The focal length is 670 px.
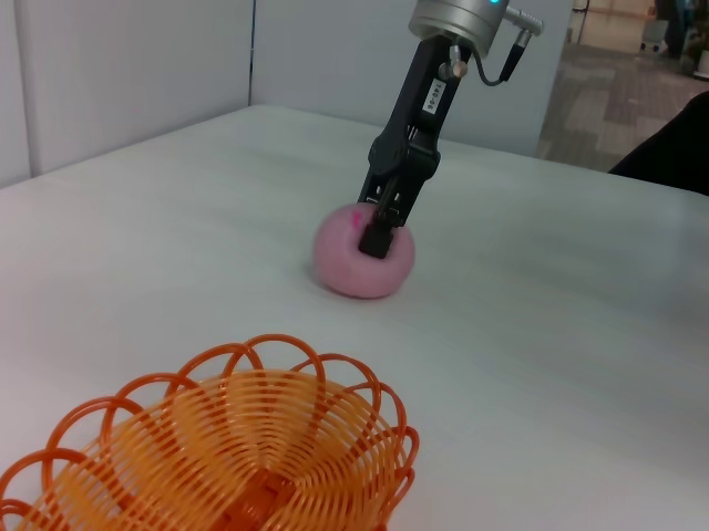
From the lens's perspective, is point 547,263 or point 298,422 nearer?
point 298,422

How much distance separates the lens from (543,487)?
0.297 metres

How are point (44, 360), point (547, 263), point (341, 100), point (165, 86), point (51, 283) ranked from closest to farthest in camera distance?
1. point (44, 360)
2. point (51, 283)
3. point (547, 263)
4. point (165, 86)
5. point (341, 100)

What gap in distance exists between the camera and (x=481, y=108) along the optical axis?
778 mm

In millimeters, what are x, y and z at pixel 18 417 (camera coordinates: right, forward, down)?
(-146, 303, 67)

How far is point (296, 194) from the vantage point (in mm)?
583

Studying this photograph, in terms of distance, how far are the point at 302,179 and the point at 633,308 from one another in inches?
11.88

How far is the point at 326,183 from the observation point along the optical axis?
2.013ft

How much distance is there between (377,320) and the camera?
0.407m

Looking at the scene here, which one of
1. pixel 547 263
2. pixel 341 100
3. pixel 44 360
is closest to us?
pixel 44 360

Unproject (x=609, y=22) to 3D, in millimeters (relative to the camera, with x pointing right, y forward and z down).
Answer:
(1369, 3551, -1282)

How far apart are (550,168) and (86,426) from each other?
0.565 metres

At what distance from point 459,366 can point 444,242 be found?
0.546 feet

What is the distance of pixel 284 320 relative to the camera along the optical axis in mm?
396

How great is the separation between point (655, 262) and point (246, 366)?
34.6 cm

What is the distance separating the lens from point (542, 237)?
21.77 inches

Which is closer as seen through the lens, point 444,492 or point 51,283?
point 444,492

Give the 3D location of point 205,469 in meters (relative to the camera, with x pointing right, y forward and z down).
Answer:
(-0.056, 0.267, 0.080)

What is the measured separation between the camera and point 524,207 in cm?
61.1

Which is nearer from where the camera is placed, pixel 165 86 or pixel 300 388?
pixel 300 388

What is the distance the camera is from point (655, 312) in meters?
0.455

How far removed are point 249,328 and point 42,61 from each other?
12.04 inches

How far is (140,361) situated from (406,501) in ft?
0.508
